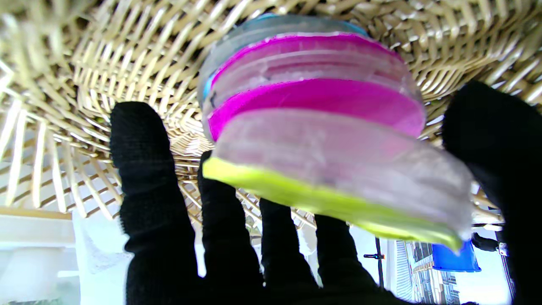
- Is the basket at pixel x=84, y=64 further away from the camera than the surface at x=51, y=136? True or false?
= false
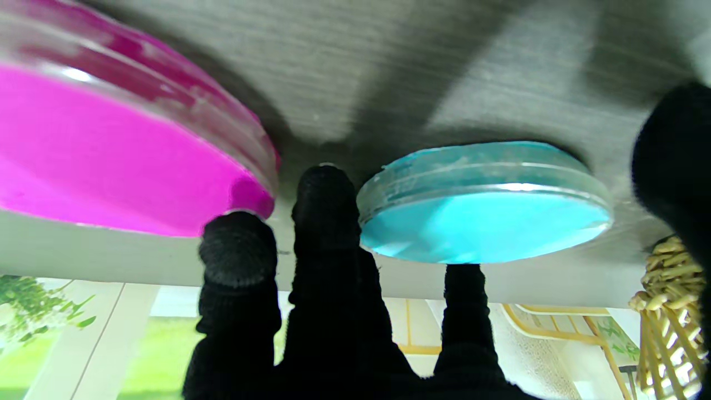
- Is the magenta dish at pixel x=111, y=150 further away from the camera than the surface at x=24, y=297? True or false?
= false
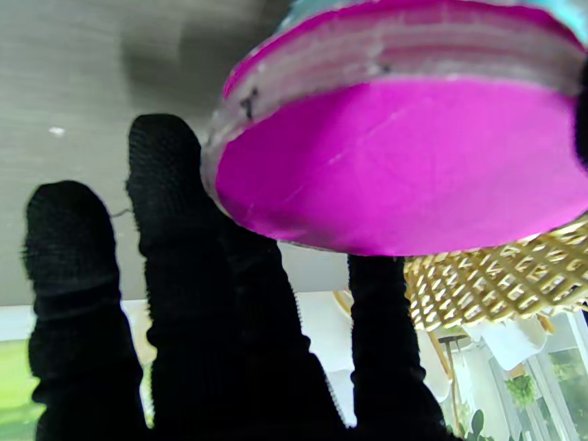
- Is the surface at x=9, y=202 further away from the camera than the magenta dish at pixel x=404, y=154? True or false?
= true
